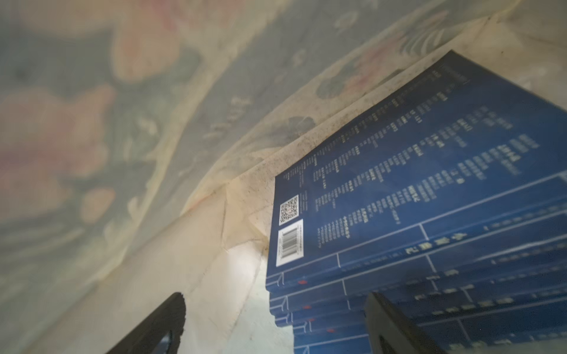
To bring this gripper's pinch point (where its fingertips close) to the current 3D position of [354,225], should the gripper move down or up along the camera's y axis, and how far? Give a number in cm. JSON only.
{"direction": "up", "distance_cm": 2.4}

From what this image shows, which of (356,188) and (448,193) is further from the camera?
(356,188)

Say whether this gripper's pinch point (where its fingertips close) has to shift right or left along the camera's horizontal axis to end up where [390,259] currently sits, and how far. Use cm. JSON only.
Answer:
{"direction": "right", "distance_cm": 6.5}

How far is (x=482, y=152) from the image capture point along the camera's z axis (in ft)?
0.34

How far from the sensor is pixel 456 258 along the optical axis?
9.9 cm

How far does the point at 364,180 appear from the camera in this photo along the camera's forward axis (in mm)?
147

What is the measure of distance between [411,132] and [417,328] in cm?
11.6

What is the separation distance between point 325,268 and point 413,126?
112 mm

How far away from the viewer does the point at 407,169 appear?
5.06 inches

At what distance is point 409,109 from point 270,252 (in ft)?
0.51

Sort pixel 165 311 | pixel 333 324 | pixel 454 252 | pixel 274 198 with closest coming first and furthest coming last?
pixel 165 311, pixel 454 252, pixel 333 324, pixel 274 198

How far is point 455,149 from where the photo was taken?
11.4cm

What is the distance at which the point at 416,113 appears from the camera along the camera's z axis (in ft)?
0.47

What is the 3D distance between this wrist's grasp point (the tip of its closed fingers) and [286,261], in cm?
6.5

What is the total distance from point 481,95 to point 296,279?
0.16 meters

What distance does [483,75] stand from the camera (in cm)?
12.3

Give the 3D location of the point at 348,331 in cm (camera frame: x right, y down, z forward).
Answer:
(4.9, 9.2, 13.2)

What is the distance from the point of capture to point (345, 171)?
164mm

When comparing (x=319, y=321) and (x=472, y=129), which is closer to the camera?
(x=472, y=129)

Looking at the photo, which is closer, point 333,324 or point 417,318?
point 417,318

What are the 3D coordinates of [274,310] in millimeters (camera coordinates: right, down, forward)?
(-2, 91, 153)

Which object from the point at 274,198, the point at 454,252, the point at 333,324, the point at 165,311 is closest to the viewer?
the point at 165,311

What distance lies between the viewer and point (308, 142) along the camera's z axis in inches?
8.28

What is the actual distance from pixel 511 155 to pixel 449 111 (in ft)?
0.15

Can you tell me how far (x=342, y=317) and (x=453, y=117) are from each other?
0.462 feet

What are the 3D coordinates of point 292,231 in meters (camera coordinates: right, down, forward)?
(0.014, 0.038, 0.172)

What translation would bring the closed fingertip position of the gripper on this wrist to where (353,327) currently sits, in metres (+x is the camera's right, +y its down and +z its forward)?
(0.051, 0.038, 0.037)
